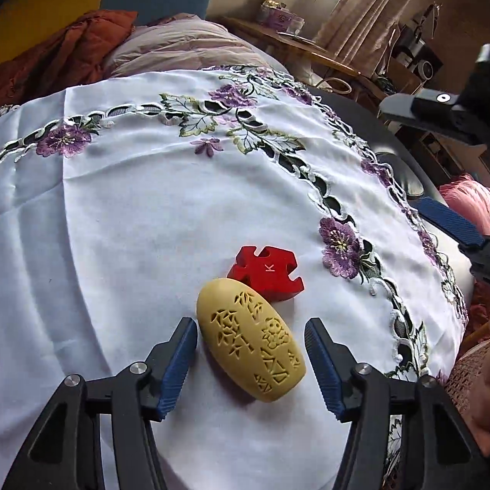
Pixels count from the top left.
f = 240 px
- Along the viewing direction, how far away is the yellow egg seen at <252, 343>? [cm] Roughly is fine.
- Approximately 11 centimeters.
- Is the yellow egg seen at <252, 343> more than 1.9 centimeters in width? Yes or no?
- yes
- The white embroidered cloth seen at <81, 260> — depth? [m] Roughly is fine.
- Roughly 0.12 meters.
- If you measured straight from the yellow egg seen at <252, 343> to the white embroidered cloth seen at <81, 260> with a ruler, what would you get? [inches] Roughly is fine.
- 4 inches or so.
